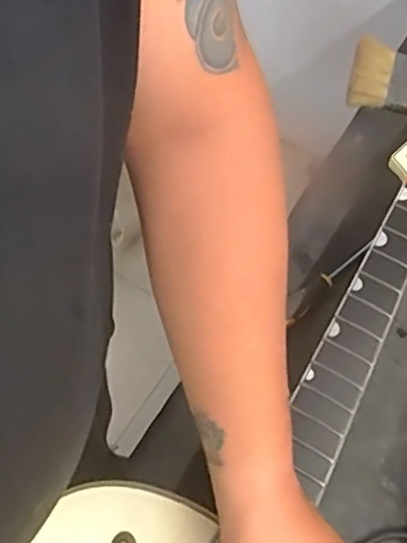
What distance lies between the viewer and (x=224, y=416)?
1.272ft

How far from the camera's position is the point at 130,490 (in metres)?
0.484

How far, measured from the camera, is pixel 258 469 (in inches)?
15.17

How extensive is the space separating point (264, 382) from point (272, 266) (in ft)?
0.239

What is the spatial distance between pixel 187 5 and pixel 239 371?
0.219 m

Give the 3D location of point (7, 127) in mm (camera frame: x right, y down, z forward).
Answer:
(-66, -50, 206)

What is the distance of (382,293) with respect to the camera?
551 mm

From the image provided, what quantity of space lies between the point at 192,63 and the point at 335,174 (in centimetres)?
47.8

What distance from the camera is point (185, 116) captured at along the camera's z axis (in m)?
0.333

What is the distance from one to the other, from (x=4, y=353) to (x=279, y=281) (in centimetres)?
17.7

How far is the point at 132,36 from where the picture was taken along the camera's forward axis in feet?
0.865

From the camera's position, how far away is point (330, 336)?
0.533m

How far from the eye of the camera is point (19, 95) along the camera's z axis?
204 millimetres

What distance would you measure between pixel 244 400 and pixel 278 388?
2.4 cm

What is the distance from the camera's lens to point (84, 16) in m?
0.215

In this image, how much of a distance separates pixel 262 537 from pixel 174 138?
0.799 ft

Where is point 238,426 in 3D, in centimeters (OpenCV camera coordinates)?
(2.3, 9.2, 38.5)

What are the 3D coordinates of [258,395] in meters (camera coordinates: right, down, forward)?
(0.035, 0.075, 0.384)
